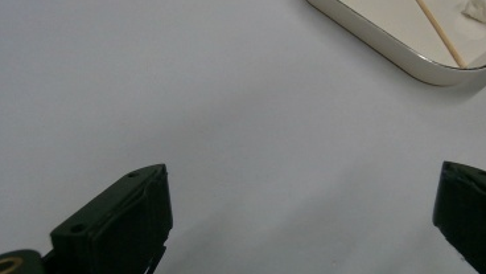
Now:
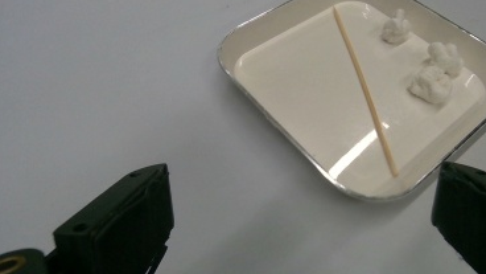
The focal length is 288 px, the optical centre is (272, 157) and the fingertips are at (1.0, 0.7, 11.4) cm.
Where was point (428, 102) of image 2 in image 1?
[482, 22]
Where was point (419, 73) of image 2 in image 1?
out of view
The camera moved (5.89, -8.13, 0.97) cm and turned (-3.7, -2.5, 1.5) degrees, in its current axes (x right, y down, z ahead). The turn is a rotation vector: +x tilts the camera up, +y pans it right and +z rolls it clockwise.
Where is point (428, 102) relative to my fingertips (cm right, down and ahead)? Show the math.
Same point in image 1: (482, 22)
Lens distortion: small
Without the rotation = (482, 22) rotated by (3.7, 2.5, -1.5) degrees = (506, -13)
Parallax in y = -13 - 102 = -115 px
Pixels from centre = -13 - 157 = -170 px
Depth = (focal length · move down - pixels from centre · move ahead) / parallax = (288 · (-8.13) - (-170) · 0.97) / (-115) = (-2341.44 - (-164.9)) / (-115) = -2176.54 / (-115) = 18.9 cm
Right of the camera = (x - centre x) · depth / focal length = (428 - 272) · 18.9 / 288 = 10.2 cm
Down from the camera = (y - centre y) · depth / focal length = (102 - 157) · 18.9 / 288 = -3.6 cm
From the fingertips = (right, down, depth) - fingertips = (10.2, -3.6, 18.9) - (1.0, 0.7, 11.4) = (9.2, -4.3, 7.5) cm
If I closed now, would that point be between the fingertips? no
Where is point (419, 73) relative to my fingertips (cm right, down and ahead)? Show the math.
Same point in image 1: out of view, so can't triangulate
Depth by eye ≈ 18.4 cm
Right of the camera = (x - centre x) · depth / focal length = (419 - 272) · 18.4 / 288 = 9.4 cm
Down from the camera = (y - centre y) · depth / focal length = (73 - 157) · 18.4 / 288 = -5.4 cm
From the fingertips = (right, down, depth) - fingertips = (9.4, -5.4, 18.4) - (1.0, 0.7, 11.4) = (8.4, -6.1, 7.0) cm
If I closed now, would that point be between the fingertips? no
